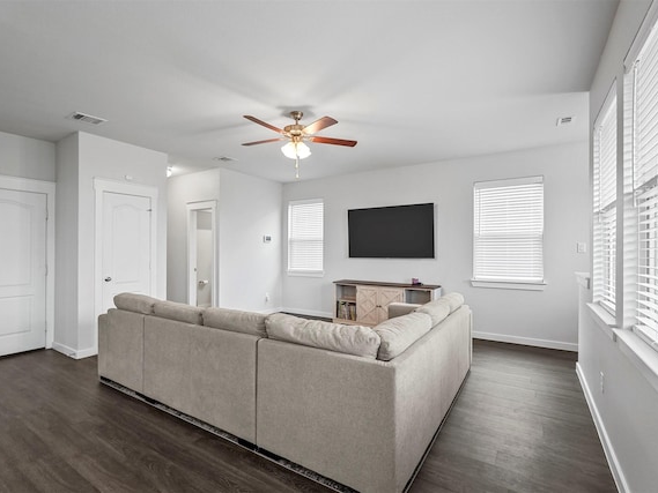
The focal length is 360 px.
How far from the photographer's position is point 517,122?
153 inches

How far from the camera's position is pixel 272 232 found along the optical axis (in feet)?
22.9

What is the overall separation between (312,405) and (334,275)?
4.70 meters

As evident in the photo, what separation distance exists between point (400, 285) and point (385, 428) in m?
3.90

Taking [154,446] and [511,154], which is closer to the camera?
[154,446]

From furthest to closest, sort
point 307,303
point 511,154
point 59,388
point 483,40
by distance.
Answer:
point 307,303
point 511,154
point 59,388
point 483,40

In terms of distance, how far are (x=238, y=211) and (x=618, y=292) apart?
5.28m

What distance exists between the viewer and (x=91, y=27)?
2197 millimetres

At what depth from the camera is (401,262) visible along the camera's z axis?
19.5ft

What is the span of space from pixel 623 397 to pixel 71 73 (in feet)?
14.0

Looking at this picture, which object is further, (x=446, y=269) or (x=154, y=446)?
(x=446, y=269)

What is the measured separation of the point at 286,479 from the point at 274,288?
5123mm

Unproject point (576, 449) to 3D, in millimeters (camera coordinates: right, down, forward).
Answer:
(1590, 1309, 2334)

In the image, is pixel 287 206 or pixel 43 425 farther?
pixel 287 206

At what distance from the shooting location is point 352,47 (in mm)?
2442

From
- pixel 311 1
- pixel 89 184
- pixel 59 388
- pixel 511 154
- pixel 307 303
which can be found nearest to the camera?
pixel 311 1

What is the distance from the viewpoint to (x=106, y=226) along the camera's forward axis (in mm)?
4348

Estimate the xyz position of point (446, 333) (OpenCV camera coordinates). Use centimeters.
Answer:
(87, 64, 265)

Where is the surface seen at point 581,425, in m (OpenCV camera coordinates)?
(1.83, 1.31, 2.64)

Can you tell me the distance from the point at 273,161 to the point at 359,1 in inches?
141

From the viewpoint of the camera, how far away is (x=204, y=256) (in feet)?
23.4

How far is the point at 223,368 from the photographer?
2347mm

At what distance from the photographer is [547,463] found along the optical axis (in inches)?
85.8
